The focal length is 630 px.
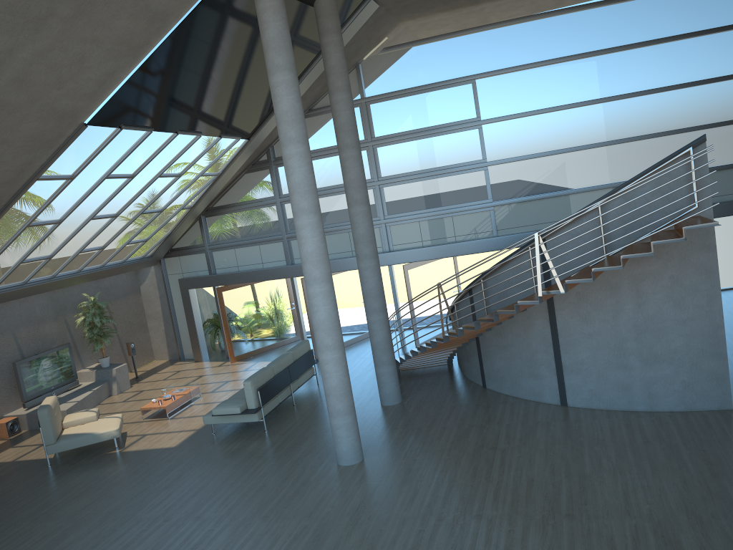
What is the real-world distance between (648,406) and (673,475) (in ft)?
6.30

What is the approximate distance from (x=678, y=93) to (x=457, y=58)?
460 centimetres

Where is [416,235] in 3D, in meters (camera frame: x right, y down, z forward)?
(1.13, -0.89, 14.41)

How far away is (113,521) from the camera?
8.18 meters

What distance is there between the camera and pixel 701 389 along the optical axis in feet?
27.9

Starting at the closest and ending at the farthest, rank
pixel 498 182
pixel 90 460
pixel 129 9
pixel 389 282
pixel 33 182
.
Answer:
pixel 129 9, pixel 33 182, pixel 90 460, pixel 498 182, pixel 389 282

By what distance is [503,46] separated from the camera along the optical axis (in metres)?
13.4

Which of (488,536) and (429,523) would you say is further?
(429,523)

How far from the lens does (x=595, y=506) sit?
6632 mm

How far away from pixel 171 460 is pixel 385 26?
9396 millimetres

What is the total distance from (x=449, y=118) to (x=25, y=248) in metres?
8.79

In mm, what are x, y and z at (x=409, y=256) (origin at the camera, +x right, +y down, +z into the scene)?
(955, -409, 14235)

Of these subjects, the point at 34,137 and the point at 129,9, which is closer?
the point at 129,9

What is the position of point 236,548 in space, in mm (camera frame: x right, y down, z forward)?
(-1431, 3015, 6990)

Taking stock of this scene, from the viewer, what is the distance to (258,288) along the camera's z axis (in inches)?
662

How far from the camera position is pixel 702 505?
6317mm

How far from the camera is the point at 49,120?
8.43 metres

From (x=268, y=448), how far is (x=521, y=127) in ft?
27.7

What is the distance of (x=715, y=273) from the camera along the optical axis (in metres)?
8.24

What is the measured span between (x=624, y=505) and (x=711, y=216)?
12.9ft

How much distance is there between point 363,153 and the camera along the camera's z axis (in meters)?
14.5

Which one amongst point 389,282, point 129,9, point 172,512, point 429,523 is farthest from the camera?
point 389,282

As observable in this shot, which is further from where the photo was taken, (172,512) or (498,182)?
(498,182)
